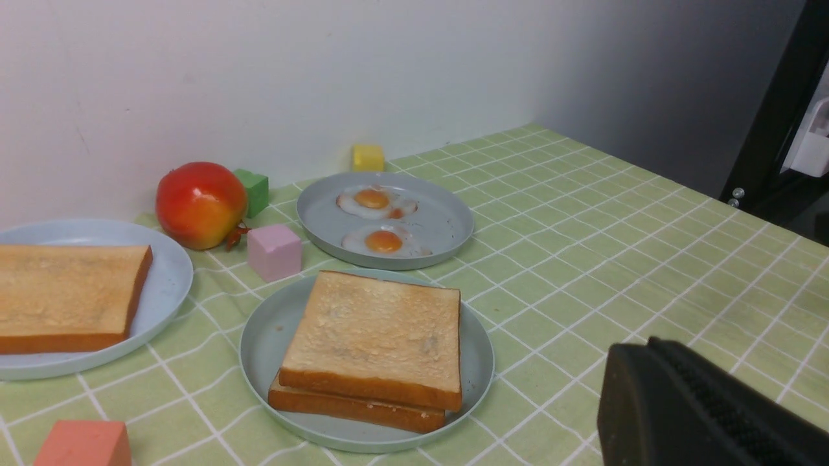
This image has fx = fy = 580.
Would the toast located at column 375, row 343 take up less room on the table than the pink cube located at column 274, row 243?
no
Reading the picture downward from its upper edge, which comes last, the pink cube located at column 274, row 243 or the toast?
the toast
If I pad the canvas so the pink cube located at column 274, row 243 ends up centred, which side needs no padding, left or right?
right
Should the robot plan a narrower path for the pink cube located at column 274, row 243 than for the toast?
yes
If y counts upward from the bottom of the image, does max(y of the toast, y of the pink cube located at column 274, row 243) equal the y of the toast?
no
